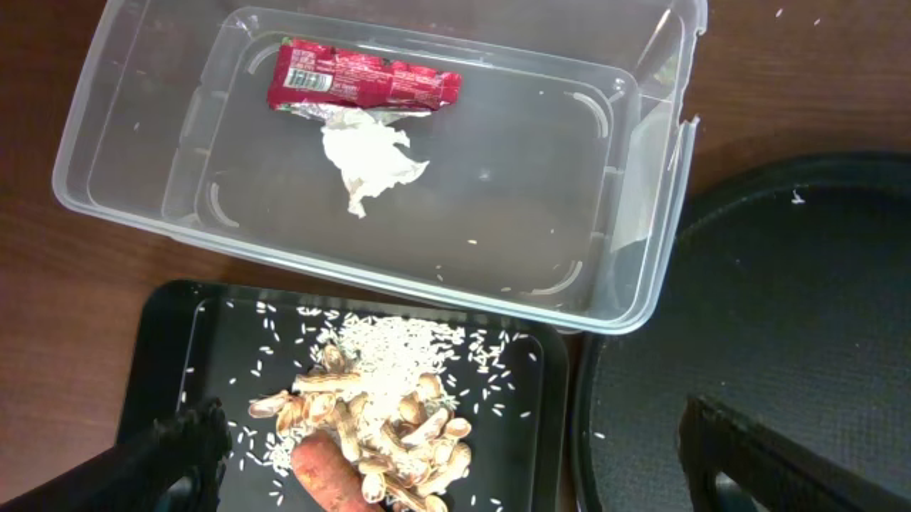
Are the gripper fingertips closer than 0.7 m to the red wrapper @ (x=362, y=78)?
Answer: Yes.
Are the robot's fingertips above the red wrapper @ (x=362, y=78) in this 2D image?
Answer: No.
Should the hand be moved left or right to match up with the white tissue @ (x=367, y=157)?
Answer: That's left.
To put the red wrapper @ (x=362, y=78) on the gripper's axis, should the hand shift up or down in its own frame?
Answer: It's up.
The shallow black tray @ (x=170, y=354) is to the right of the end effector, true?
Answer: No.
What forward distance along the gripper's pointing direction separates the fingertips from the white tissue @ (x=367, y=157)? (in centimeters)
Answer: Around 22.5 cm forward.
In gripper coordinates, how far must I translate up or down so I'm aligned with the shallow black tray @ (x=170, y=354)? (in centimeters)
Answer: You'd move 12.9 cm down.
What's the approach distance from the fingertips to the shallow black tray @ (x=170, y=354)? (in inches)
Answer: 7.3 in in the pointing direction.
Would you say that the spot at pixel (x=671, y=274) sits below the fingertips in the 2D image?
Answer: No.
